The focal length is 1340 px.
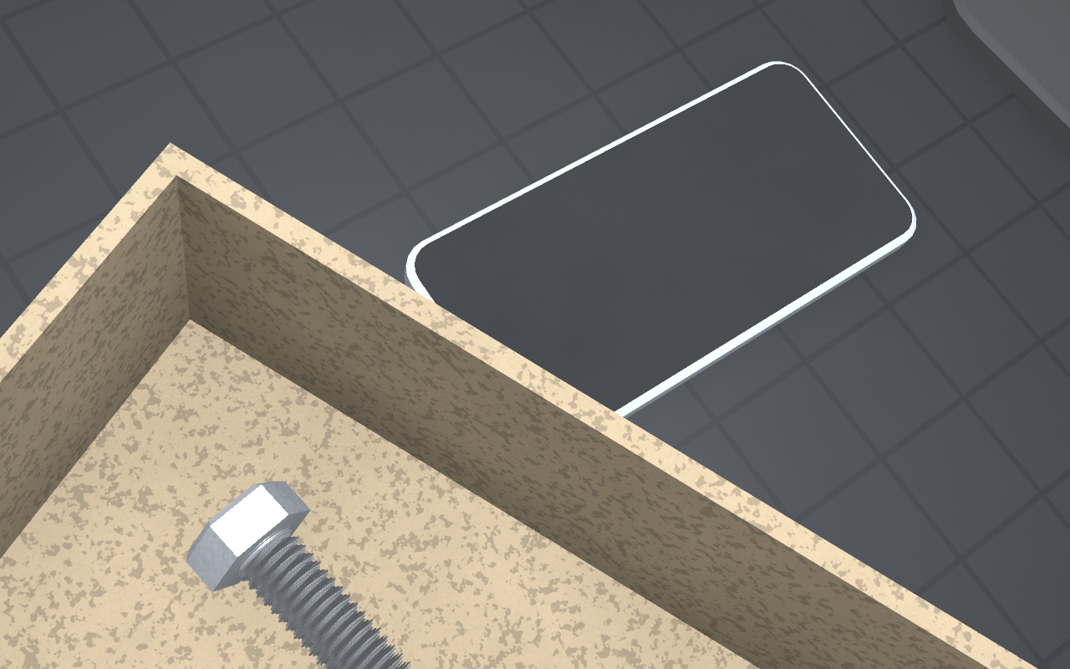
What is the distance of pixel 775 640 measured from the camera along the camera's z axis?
1.021 feet

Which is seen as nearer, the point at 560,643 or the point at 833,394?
the point at 560,643

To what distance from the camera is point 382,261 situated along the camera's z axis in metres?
0.36

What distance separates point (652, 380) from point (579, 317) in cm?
2.5

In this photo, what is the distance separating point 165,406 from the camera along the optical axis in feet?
1.08

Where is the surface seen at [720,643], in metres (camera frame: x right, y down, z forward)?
(0.046, 0.076, 0.331)

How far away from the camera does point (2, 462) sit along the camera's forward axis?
10.80 inches

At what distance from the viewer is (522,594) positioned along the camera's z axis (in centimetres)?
32.7

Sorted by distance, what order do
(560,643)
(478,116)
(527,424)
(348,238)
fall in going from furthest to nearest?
(478,116), (348,238), (560,643), (527,424)

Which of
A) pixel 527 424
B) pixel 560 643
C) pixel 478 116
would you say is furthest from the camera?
pixel 478 116

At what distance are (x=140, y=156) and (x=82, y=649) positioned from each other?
0.13 meters

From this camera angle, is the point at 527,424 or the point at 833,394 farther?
the point at 833,394

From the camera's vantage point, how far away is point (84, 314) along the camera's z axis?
0.888 ft

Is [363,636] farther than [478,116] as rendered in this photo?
No

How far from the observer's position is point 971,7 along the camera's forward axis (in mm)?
424

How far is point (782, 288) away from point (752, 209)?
25mm

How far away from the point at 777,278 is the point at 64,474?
192mm

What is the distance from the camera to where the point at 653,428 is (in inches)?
13.99

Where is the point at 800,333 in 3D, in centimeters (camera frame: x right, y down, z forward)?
(7.4, 0.0, 37.6)

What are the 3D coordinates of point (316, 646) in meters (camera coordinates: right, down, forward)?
(-0.048, 0.069, 0.297)

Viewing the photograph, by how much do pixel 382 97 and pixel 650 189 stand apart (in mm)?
80

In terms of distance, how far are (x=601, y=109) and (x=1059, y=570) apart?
0.592ft

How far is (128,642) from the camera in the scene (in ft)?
1.00
